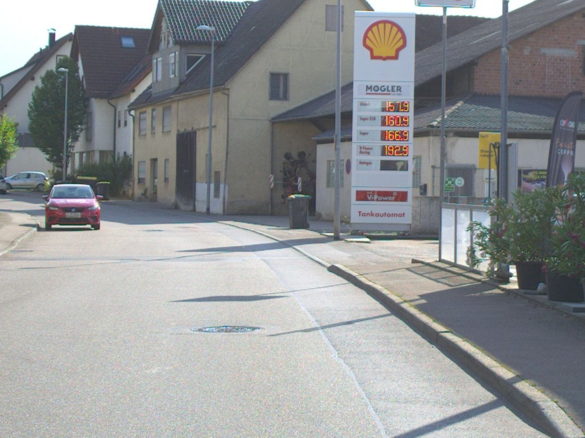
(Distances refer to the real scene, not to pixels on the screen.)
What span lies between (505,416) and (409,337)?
531 cm

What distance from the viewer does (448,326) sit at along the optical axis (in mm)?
16138

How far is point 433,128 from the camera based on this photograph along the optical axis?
51524mm

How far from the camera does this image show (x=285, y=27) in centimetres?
7378

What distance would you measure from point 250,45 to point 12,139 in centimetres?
2697

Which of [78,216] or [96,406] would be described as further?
[78,216]

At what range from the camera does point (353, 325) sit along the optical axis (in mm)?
17446

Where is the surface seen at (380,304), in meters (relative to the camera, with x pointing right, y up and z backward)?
(1.09, -1.06, -20.19)

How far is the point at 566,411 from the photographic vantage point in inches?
398

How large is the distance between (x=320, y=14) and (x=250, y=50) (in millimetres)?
4980

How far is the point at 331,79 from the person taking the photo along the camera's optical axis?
72.7 m

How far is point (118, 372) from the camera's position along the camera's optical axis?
13.0 m

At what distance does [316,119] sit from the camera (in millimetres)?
72520

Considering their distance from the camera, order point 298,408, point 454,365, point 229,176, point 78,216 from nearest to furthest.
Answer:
point 298,408 < point 454,365 < point 78,216 < point 229,176

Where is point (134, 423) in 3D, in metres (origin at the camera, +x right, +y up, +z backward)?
(-1.01, -1.29, -10.30)

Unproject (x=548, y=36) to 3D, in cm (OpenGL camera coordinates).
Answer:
(974, 691, -6155)

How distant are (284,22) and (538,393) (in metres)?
64.7

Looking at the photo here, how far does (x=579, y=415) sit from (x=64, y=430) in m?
3.21

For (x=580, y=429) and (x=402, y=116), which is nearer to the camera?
(x=580, y=429)

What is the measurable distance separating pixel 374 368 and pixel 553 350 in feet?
4.97

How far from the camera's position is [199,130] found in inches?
3129

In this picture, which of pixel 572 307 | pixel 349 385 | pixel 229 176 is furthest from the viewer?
pixel 229 176

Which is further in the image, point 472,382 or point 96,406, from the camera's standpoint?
point 472,382
